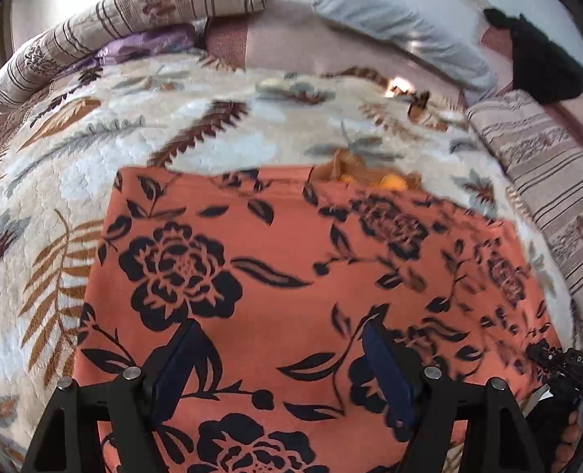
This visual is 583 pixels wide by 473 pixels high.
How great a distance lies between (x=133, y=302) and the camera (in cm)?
12.3

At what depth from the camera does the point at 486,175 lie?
0.422 meters

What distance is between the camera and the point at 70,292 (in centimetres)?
13.1

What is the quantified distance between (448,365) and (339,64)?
24.88 inches

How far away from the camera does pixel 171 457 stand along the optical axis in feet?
0.263

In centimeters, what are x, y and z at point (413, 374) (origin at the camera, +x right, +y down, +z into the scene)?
(4.2, 4.5, 6.8)

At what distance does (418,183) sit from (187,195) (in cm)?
26.3

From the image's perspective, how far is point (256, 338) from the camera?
13.2 centimetres

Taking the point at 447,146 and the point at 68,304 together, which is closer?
the point at 68,304

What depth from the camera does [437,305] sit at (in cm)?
16.8

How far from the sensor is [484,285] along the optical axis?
198mm

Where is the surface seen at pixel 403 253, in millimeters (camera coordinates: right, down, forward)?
(94, 13, 196)

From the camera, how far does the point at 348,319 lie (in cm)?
15.0

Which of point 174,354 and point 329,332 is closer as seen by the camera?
point 174,354

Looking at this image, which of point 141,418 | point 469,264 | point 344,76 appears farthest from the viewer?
point 344,76

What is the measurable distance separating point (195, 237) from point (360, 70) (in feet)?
1.893

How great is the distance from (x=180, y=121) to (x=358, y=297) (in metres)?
0.304
